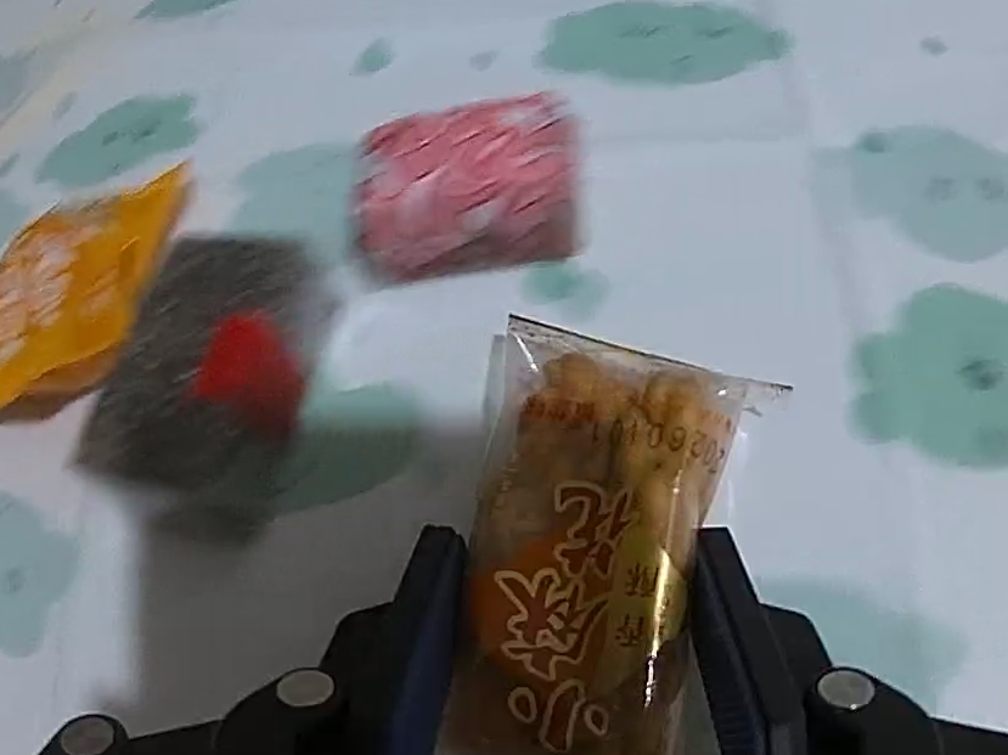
- How far should the jaws open to grab the pink packet at [472, 184]? A rough figure will do. Tell me briefly.
- That'd be about 5 centimeters.
- How far does the orange packet at [65, 299] sit from the grey packet at [210, 372]? A rough figure will do. Tell me briefly.
- Around 6 centimeters.
- From where this photo was taken, how far away is the grey packet at [210, 372]? A rough figure will do. Tell me briefly.
- Looks like 13 centimeters.
